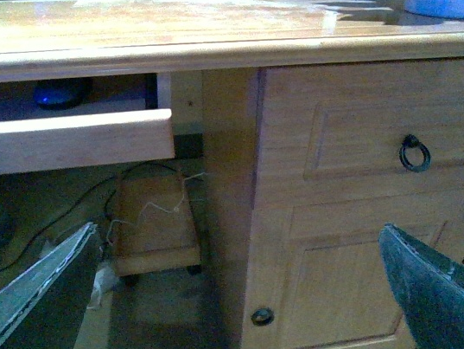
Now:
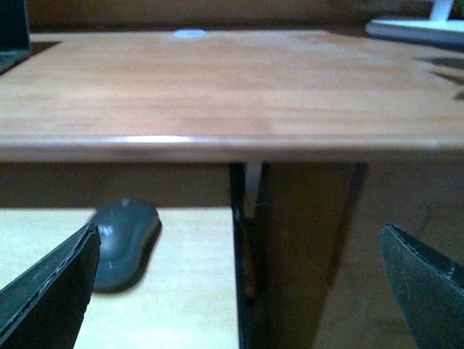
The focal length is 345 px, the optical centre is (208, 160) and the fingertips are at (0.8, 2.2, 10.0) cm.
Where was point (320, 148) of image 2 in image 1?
[215, 51]
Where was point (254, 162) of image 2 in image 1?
[162, 72]
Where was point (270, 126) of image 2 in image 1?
[171, 39]
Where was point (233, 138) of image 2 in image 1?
[136, 46]
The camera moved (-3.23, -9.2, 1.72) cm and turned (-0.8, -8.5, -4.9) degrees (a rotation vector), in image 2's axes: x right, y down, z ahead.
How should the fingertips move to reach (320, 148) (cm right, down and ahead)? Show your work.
In image 1: (215, 51)
Lens distortion: small
With the camera's turn undone = (215, 51) rotated by (0.8, 8.5, 4.9) degrees = (277, 47)
Disparity in y = 47 - 148 = -101 px
Pixels from centre = 47 - 160 = -113 px
Depth = (focal length * move down - pixels from centre * move ahead) / disparity = (345 * (-9.2) - (-113) * 1.72) / (-101) = (-3174 - (-194.36)) / (-101) = -2979.64 / (-101) = 29.5 cm
Right of the camera = (x - centre x) * depth / focal length = (320 - 208) * 29.5 / 345 = 9.6 cm
Down from the camera = (y - centre y) * depth / focal length = (148 - 160) * 29.5 / 345 = -1.0 cm
From the fingertips = (right, down, depth) - fingertips = (9.6, -1.0, 29.5) - (0.8, 2.2, 10.0) = (8.8, -3.2, 19.5) cm
Is that point where the fingertips would close? no
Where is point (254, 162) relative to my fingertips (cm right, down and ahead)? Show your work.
In image 1: (162, 72)
Lens distortion: small
With the camera's turn undone = (162, 72) rotated by (0.8, 8.5, 4.9) degrees = (221, 66)
Disparity in y = 66 - 162 = -96 px
Pixels from centre = 66 - 160 = -94 px
Depth = (focal length * move down - pixels from centre * move ahead) / disparity = (345 * (-9.2) - (-94) * 1.72) / (-96) = (-3174 - (-161.68)) / (-96) = -3012.32 / (-96) = 31.4 cm
Right of the camera = (x - centre x) * depth / focal length = (254 - 208) * 31.4 / 345 = 4.2 cm
Down from the camera = (y - centre y) * depth / focal length = (162 - 160) * 31.4 / 345 = 0.2 cm
From the fingertips = (right, down, depth) - fingertips = (4.2, 0.2, 31.4) - (0.8, 2.2, 10.0) = (3.4, -2.0, 21.4) cm
Is that point where the fingertips would close? no
